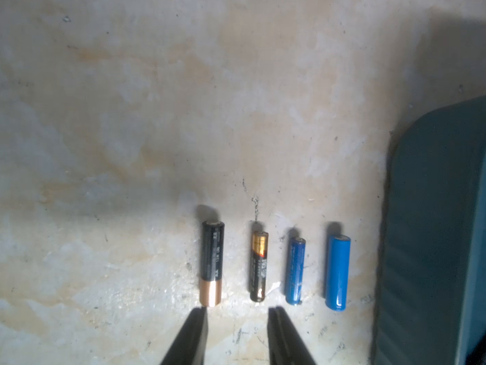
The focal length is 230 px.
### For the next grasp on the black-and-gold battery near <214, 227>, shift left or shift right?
left

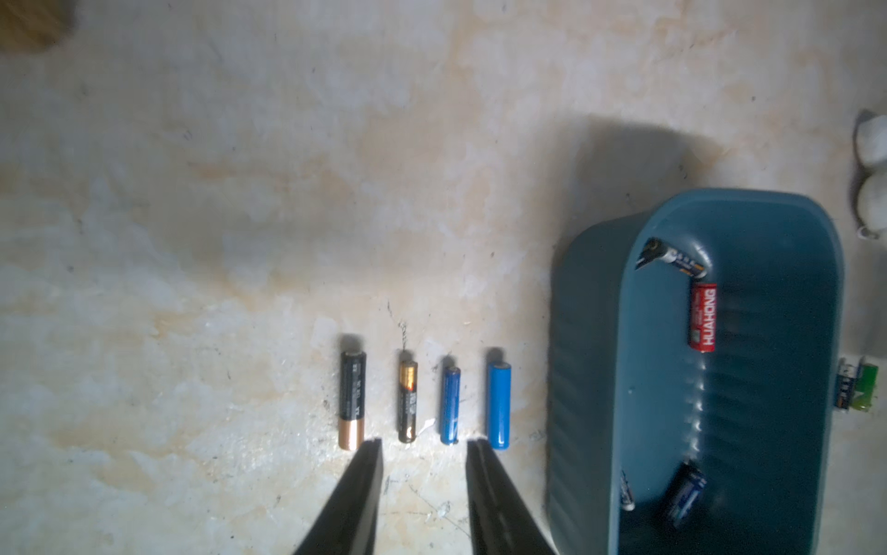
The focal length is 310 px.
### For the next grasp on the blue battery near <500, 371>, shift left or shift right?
right

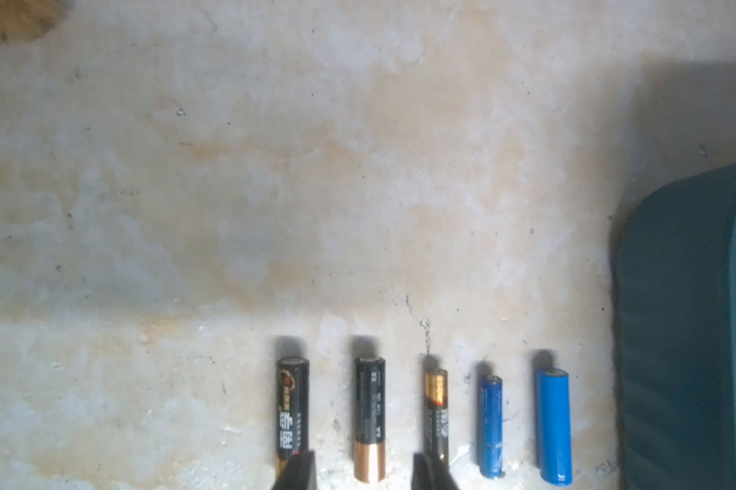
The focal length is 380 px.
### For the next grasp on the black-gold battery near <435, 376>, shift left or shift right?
right

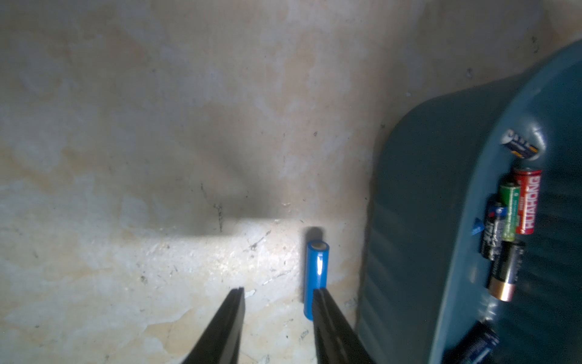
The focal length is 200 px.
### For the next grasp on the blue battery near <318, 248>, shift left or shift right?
right

